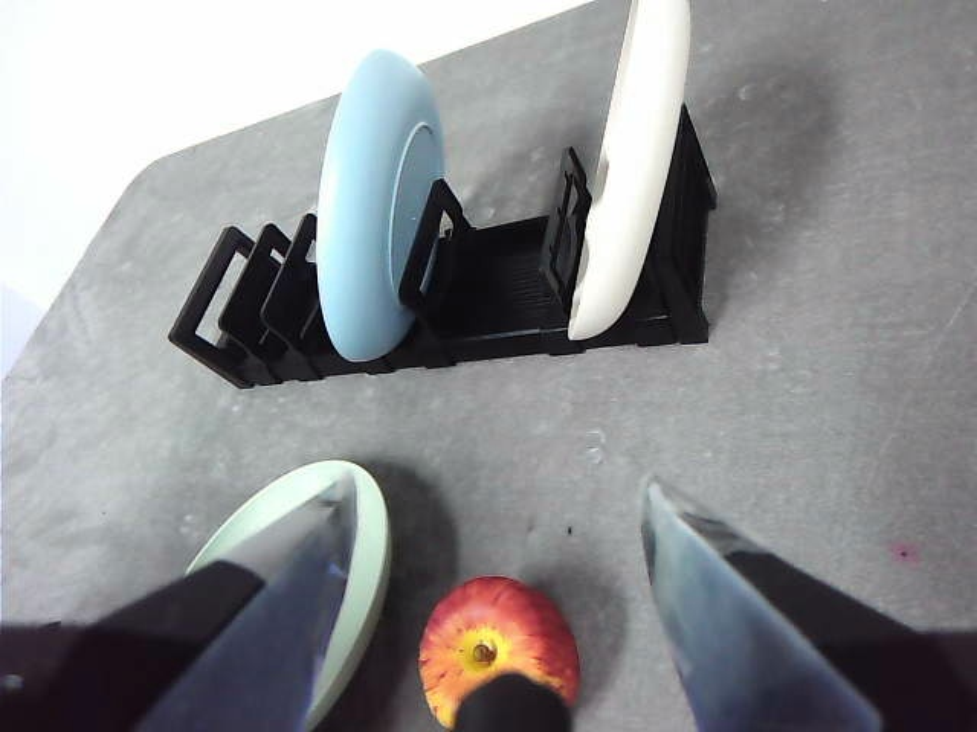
Ignoring sideways offset, the rack seen at column 504, row 298 is ahead of the fingertips along the gripper's axis by 363 mm.
Ignoring sideways offset, the plate seen at column 371, row 580 is ahead of the fingertips along the gripper's axis by 217 mm.
Ignoring sideways offset, the apple seen at column 496, row 656 is ahead of the fingertips along the gripper's axis by 123 mm.
In this image, the plate seen at column 371, row 580 sits on the gripper's left.
Lining my fingers up with the rack seen at column 504, row 298 takes a sideways move of 4 mm right.
